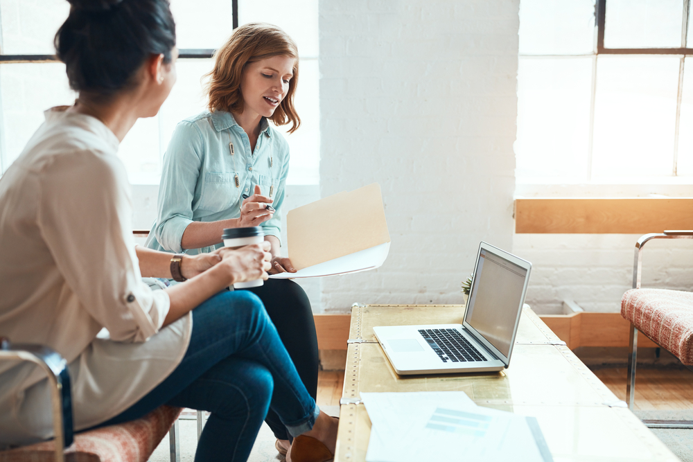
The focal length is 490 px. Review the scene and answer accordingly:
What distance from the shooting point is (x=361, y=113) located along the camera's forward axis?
2258mm

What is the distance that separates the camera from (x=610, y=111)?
250 cm

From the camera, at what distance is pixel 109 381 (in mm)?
807

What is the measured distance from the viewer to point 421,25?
7.22 feet

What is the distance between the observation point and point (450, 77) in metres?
2.23

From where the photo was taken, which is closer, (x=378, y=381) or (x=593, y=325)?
(x=378, y=381)

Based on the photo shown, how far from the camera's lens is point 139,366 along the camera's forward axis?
32.4 inches

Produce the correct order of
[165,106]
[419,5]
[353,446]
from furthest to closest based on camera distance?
[165,106] → [419,5] → [353,446]

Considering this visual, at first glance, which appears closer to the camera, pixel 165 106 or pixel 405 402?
pixel 405 402

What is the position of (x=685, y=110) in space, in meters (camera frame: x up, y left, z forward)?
(0.61, -1.71, 2.48)

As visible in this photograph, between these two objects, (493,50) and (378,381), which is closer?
(378,381)

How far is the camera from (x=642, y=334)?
7.60 ft

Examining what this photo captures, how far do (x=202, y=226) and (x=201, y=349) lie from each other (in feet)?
1.92

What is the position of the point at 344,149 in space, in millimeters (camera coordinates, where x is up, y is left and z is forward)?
(376, 11, 2281)

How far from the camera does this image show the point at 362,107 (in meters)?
2.25

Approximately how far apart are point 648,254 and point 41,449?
104 inches

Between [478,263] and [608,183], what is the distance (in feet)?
4.58

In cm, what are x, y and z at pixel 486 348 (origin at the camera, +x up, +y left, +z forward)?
(-31, -37, 129)

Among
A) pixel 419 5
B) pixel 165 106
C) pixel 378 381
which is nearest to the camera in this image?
pixel 378 381

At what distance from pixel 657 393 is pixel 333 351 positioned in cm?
143

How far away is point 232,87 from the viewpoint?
154cm

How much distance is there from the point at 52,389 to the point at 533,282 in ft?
7.40

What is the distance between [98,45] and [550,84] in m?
2.26
